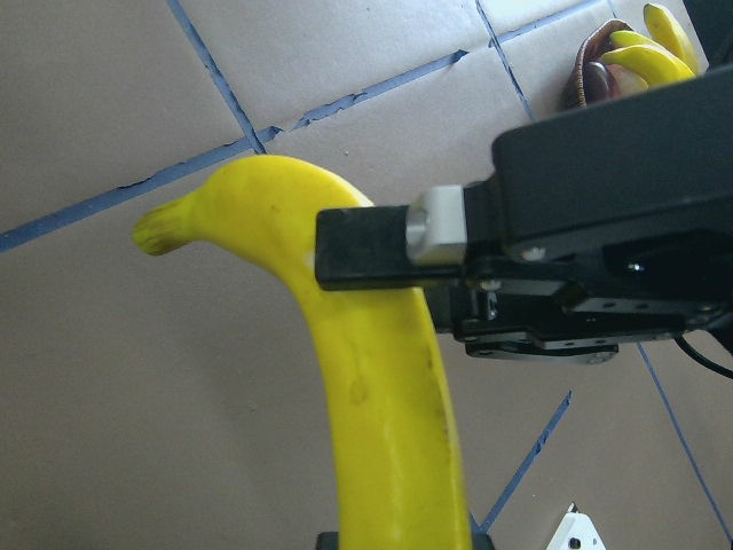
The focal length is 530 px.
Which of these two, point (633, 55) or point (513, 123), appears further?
point (633, 55)

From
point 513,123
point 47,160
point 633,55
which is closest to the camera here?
point 47,160

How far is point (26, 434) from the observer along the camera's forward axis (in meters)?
0.290

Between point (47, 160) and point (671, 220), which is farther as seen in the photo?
point (47, 160)

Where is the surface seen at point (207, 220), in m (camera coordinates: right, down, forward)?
(-0.057, -0.021, 0.190)

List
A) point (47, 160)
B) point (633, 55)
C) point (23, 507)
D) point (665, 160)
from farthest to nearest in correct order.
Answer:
1. point (633, 55)
2. point (47, 160)
3. point (23, 507)
4. point (665, 160)

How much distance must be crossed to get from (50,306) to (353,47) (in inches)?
13.76

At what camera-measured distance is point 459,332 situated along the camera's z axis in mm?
196

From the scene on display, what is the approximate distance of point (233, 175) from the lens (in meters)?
0.182

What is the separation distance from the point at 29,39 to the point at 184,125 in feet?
0.340

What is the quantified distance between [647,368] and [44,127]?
74.3 cm

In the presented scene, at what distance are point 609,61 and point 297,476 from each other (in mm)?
681

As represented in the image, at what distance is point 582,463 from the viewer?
594 millimetres

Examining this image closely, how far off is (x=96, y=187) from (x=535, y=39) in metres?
0.612

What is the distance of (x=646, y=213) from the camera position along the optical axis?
0.350ft

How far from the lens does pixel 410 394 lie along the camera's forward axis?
150 millimetres

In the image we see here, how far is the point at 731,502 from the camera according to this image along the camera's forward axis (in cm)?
81.2

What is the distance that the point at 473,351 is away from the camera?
0.678ft

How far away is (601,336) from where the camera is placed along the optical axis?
0.182 meters

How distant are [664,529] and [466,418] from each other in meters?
0.386

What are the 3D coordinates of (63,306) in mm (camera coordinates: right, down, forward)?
(-179, 17, 313)

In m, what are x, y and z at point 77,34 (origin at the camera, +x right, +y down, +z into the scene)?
(-0.191, -0.160, 0.349)

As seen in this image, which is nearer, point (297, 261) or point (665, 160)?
point (665, 160)
